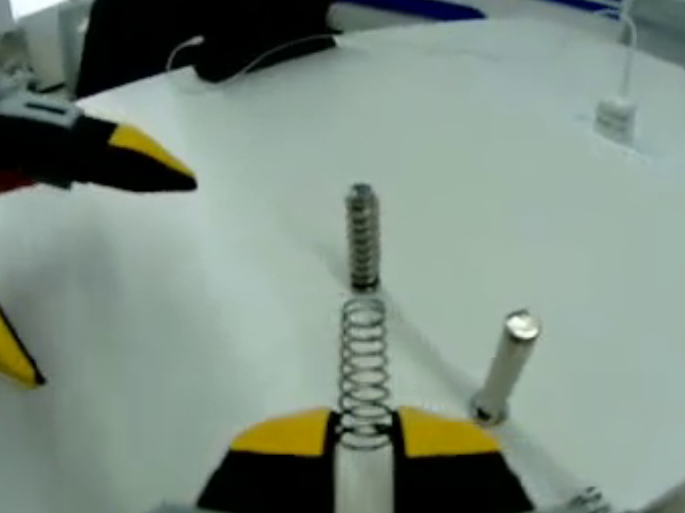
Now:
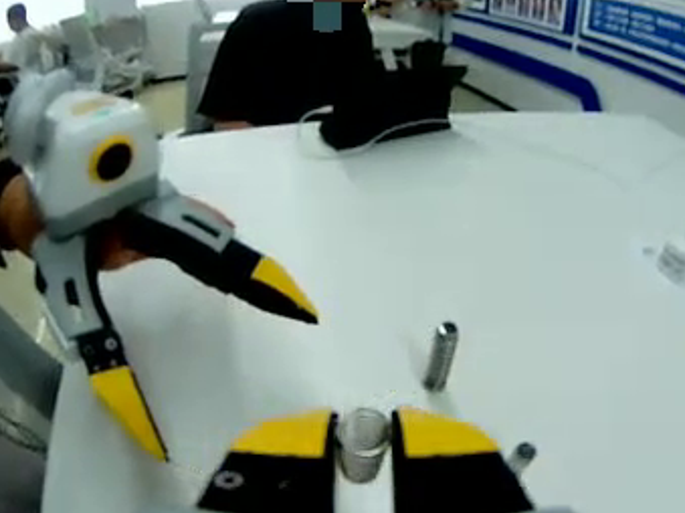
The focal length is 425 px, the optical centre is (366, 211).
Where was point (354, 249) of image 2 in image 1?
[241, 162]
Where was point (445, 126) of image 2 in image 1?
[328, 42]
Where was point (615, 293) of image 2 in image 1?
[555, 158]
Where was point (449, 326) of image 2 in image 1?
[362, 187]
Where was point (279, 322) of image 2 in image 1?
[160, 253]
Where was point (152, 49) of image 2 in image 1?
[34, 59]
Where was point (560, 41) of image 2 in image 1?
out of view
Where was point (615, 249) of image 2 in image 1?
[541, 119]
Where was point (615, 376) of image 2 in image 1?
[587, 237]
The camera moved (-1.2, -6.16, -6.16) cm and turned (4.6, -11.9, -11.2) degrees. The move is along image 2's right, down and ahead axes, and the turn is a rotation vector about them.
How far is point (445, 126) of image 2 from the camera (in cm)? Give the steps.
Match in image 1: (328, 42)
Lens distortion: too large to triangulate
Estimated depth ≈ 71.5 cm
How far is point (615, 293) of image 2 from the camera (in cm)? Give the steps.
Match in image 1: (555, 158)
Lens distortion: too large to triangulate
Estimated depth ≈ 35.5 cm
